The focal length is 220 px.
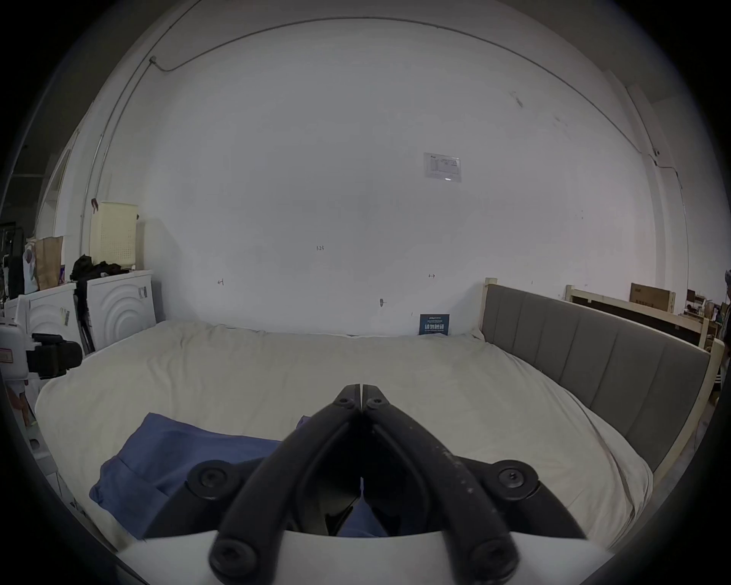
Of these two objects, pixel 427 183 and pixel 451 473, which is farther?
pixel 427 183

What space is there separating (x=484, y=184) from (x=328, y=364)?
129.2 centimetres

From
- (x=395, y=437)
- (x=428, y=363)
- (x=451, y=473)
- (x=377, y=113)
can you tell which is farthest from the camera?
(x=377, y=113)

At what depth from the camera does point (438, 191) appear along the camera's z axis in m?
1.080

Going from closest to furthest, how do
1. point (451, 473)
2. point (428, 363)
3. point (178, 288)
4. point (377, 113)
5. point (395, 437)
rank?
point (451, 473)
point (395, 437)
point (428, 363)
point (377, 113)
point (178, 288)

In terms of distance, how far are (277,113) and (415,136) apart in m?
0.871

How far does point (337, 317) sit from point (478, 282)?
843 mm

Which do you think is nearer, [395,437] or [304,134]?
[395,437]

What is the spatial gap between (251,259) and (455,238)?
1162 mm

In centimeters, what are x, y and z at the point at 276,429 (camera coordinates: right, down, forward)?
(-21.5, 32.7, 42.3)

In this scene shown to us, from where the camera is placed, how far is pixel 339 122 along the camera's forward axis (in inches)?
39.39

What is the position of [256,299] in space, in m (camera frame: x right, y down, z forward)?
(-0.633, 0.036, 1.150)

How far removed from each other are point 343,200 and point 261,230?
19.26 inches

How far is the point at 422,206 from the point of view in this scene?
3.589ft

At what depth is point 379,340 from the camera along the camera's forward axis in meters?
1.078

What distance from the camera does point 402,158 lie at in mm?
1047

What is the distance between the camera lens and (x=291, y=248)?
1.114 metres

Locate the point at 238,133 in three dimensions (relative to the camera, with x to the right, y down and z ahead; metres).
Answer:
(-0.825, -1.030, 0.984)

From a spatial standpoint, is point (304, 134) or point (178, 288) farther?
point (178, 288)

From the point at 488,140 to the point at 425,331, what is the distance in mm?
1296

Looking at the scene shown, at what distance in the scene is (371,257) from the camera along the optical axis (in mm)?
1130

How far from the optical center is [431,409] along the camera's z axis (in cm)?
52.3

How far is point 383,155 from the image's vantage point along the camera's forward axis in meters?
1.043
